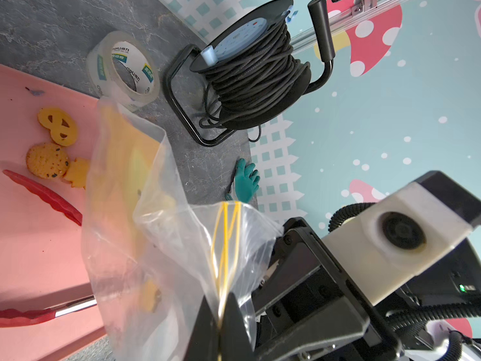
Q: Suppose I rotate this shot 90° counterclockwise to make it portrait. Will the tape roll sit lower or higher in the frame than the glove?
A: Lower
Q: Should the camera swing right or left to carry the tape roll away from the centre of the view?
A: Right
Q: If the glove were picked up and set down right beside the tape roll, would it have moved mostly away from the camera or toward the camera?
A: Toward the camera
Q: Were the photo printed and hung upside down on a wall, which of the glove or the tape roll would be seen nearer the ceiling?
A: The glove
